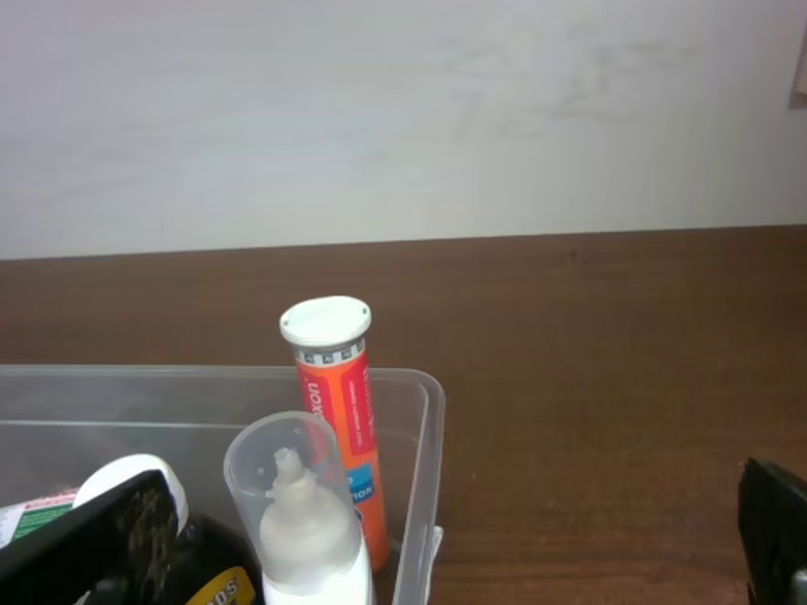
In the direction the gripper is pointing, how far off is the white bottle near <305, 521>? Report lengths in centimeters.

About 3.9 centimeters

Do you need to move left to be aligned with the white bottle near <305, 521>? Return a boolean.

True

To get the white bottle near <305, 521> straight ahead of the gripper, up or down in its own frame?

Down

